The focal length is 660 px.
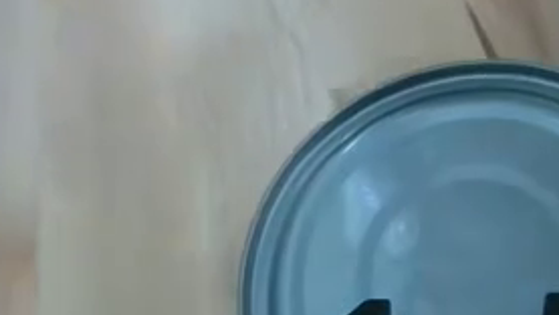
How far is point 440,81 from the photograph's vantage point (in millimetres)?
127

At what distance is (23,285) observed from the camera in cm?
16.9

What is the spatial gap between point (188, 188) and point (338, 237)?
55 millimetres

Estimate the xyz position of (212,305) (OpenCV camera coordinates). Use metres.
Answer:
(-0.014, 0.033, 0.149)

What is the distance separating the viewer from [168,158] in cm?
17.3

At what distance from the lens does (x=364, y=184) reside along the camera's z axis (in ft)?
0.408

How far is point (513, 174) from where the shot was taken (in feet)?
0.385

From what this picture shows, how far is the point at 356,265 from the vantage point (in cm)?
11.9

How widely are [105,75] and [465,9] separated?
0.098 m

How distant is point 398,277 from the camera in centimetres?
11.6

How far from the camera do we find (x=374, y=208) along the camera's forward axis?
123 mm

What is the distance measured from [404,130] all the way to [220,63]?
0.232 ft

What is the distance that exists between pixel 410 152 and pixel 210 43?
3.18 inches

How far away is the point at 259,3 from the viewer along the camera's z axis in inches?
7.39

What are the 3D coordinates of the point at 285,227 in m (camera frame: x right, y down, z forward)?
(0.002, 0.013, 0.125)

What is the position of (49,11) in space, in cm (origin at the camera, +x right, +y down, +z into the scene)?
(-6.5, -4.2, 21.4)

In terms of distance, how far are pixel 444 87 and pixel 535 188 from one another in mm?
27
